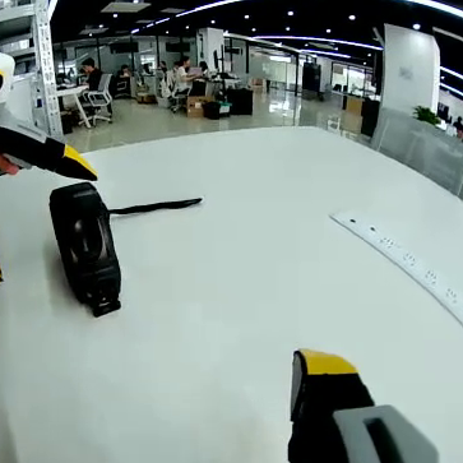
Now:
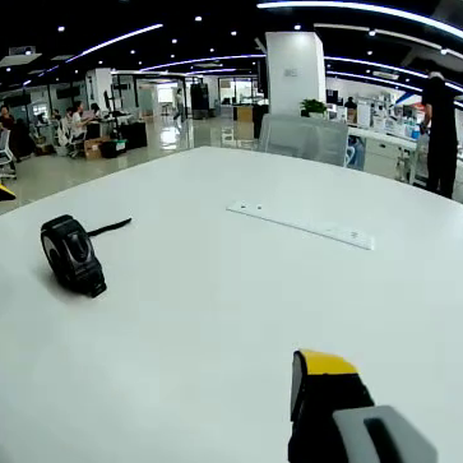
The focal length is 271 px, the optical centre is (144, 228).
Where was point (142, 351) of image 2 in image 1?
[121, 438]
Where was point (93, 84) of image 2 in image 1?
[204, 43]
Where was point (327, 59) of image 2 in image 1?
[442, 69]
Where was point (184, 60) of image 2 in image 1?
[299, 36]
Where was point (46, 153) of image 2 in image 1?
[147, 102]
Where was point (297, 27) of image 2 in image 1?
[416, 26]
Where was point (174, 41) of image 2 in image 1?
[290, 13]
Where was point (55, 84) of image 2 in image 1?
[164, 37]
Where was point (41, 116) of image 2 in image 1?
[147, 66]
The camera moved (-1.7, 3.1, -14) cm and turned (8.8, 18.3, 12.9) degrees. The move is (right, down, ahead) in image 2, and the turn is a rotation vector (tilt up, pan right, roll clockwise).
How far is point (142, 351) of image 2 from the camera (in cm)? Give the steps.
Same point in image 1: (121, 438)
Lens distortion: too large to triangulate
Depth ≈ 24.0 cm
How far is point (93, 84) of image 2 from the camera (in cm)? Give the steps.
Same point in image 1: (204, 43)
Lens distortion: too large to triangulate
Depth ≈ 577.1 cm
